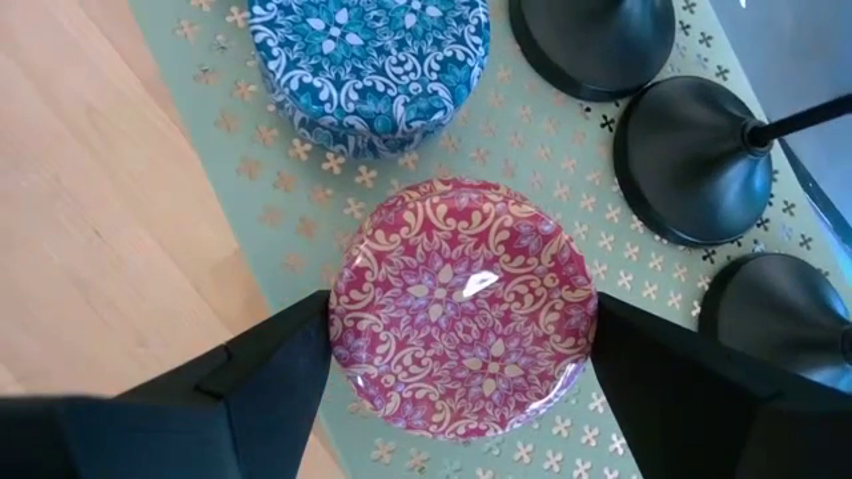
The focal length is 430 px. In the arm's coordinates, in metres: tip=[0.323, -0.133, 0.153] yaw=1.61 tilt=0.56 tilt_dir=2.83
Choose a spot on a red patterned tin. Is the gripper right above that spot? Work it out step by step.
Red patterned tin: at (462, 306)
Where the gripper would land: (465, 309)
Offset right in the picture ≈ -0.006 m
Offset up in the picture ≈ 0.000 m
Picture right, in the arm's axes = (cos(yaw), sin(yaw)) = (cos(1.61), sin(1.61)) = (-0.039, 0.999)
Picture up, in the arm's axes = (-sin(yaw), cos(yaw)) = (-0.999, -0.039)
Move = offset right × picture right + offset up × picture up = -0.006 × (-0.039, 0.999) + 0.000 × (-0.999, -0.039) = (0.000, -0.006) m
Target = tip + move = (0.323, -0.133) + (0.000, -0.006) = (0.323, -0.139) m
Distance to move = √(0.000² + (-0.006)²) = 0.006 m
Lined up (within 0.02 m)? 0.006 < 0.02, so yes
